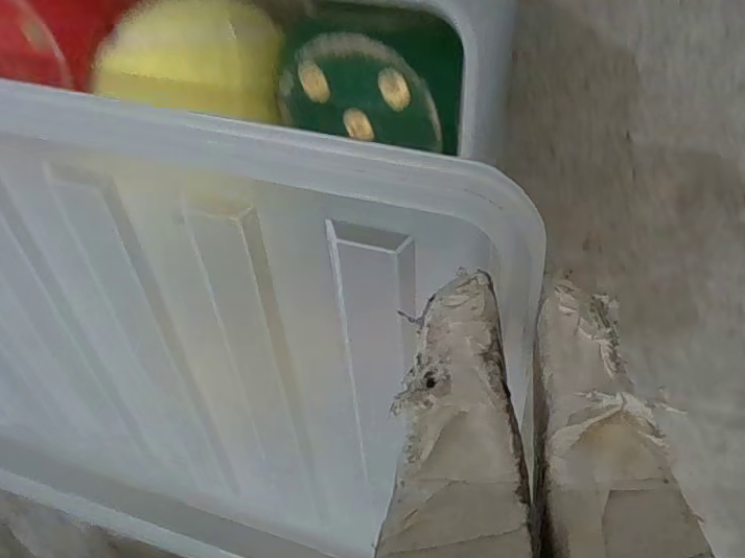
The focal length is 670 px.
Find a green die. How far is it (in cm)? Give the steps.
Location: (372, 57)
Edges: (282, 58), (460, 87)
Apparent span = sqrt((460 - 282)^2 + (87 - 58)^2) = 180 px
Actual span: about 4.6 cm
Distance from the camera = focal length * actual span / apparent span = 670 * 4.6 / 180 = 17.1 cm
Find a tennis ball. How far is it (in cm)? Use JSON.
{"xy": [190, 49], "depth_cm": 17.4}
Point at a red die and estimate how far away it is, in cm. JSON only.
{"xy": [28, 13], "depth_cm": 18.1}
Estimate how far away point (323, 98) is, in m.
0.168
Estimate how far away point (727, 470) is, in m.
0.267
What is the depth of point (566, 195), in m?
0.218
